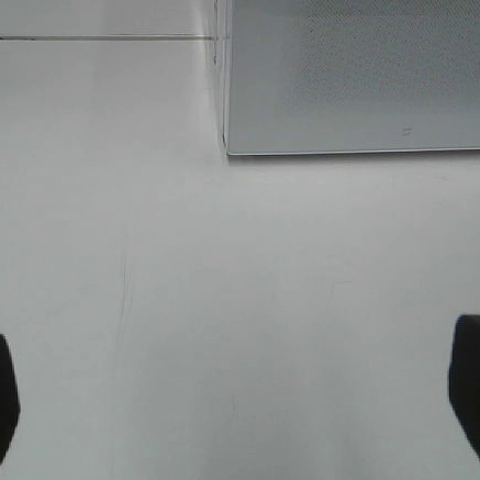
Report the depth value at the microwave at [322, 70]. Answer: Looking through the camera, the microwave is about 46.1 centimetres away.
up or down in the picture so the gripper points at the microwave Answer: As shown by the wrist cam, the gripper reaches the microwave in aim by moving up.
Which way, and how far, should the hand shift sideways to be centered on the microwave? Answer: Measured sideways from the fingers, the position of the microwave is 7.8 centimetres to the right.
